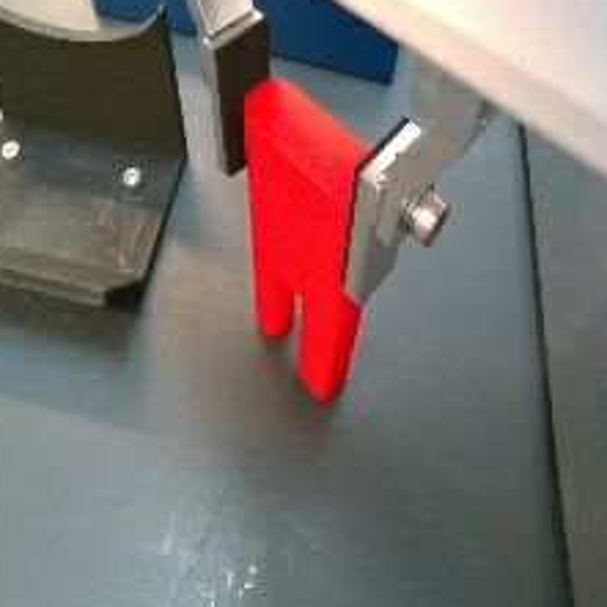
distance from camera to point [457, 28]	6.7 cm
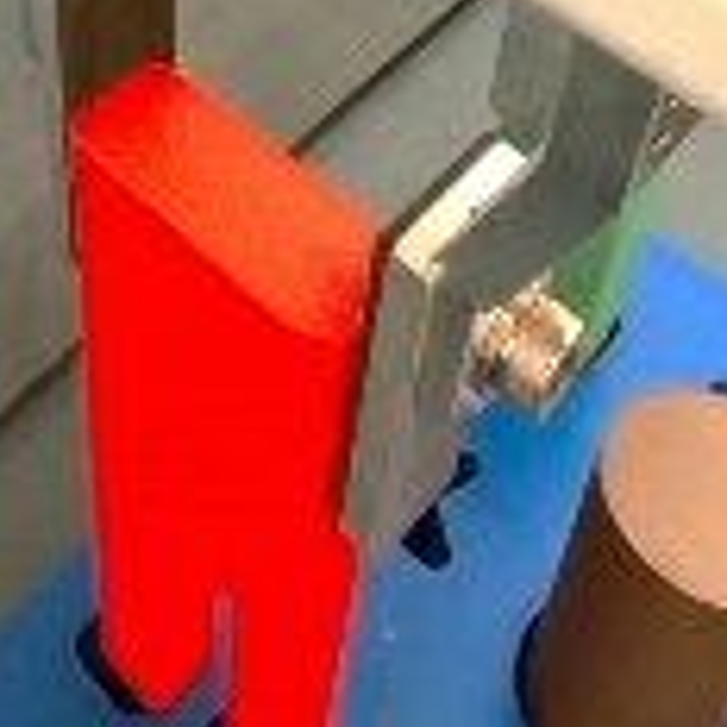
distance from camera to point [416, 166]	41.5 cm
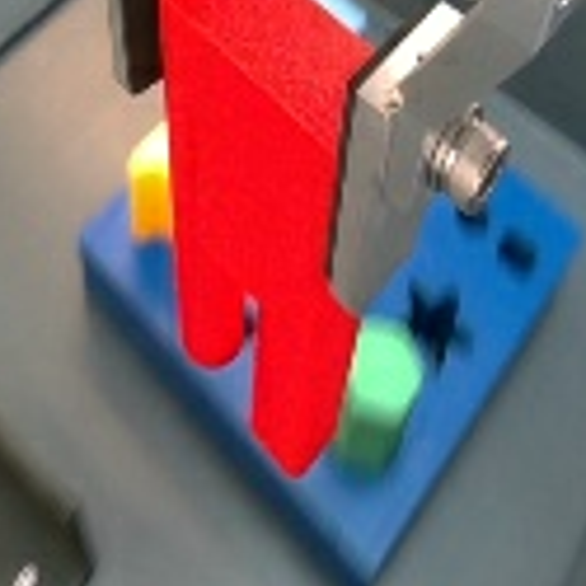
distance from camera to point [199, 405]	43.0 cm
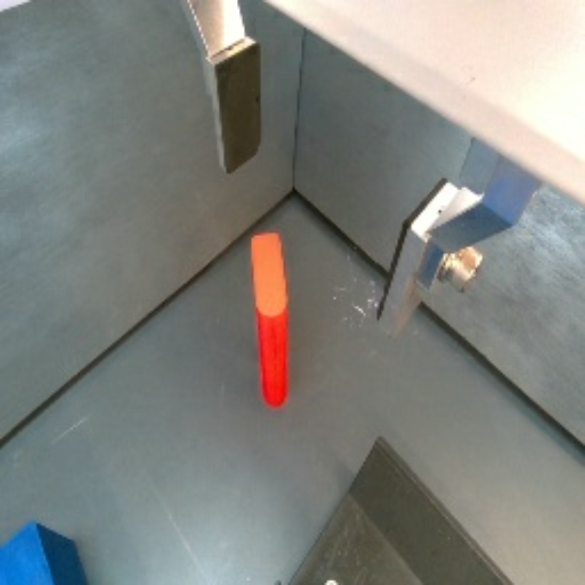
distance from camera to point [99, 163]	30.4 cm
